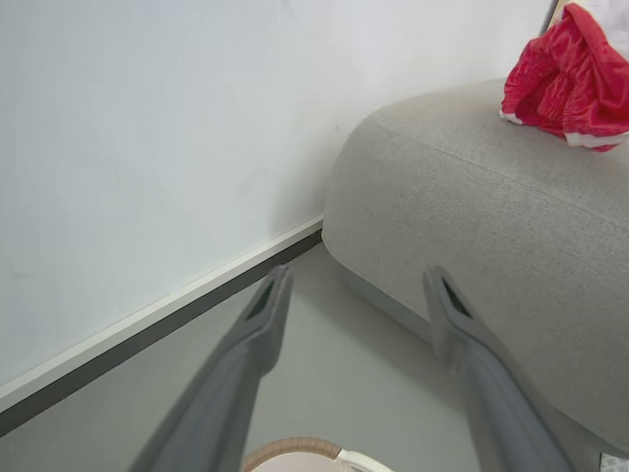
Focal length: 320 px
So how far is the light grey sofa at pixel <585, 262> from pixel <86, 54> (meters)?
0.500 m.
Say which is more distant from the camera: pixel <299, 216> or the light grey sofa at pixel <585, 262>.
Pixel <299, 216>.
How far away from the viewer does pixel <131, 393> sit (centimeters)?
44.4 cm.
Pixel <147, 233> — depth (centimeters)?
42.0 cm.
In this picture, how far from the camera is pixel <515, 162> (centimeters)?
33.5 cm.
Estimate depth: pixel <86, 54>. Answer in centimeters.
29.8 cm.
